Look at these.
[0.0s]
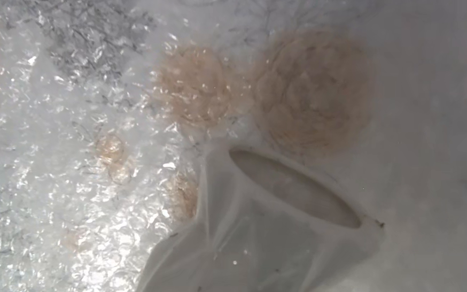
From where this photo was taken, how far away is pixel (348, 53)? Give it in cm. 12.4 cm
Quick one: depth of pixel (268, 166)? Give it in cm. 13.2 cm
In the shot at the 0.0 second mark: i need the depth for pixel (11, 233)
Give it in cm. 15.5 cm
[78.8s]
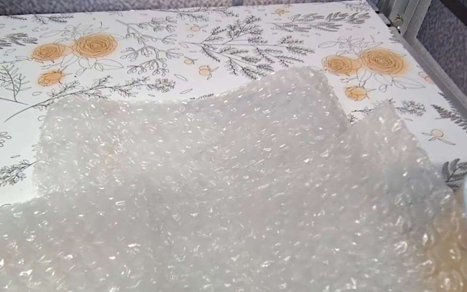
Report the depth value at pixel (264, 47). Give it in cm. 35.3 cm
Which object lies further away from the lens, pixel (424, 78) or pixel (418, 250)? Pixel (424, 78)
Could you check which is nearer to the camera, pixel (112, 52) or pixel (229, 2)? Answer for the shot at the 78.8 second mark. Pixel (112, 52)
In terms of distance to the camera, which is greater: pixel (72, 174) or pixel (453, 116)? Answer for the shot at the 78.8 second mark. Pixel (453, 116)
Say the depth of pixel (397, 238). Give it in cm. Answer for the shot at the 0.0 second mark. 13.1 cm
